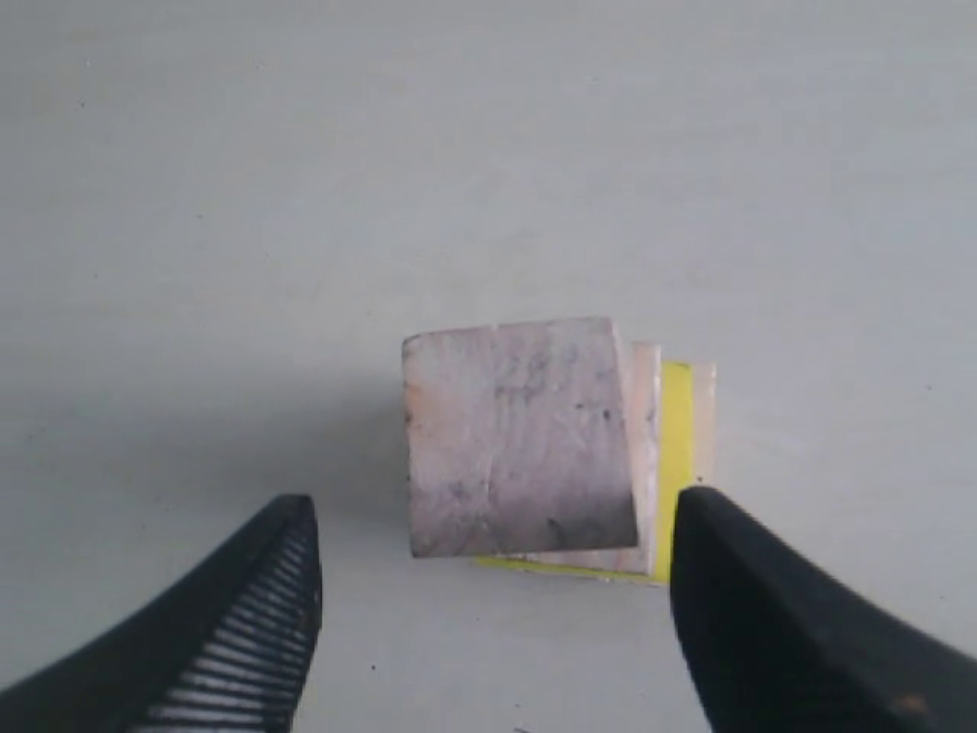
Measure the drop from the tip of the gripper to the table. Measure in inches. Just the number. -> 9.2
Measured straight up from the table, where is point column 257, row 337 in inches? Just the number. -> 0.0
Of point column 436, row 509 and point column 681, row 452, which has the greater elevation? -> point column 436, row 509
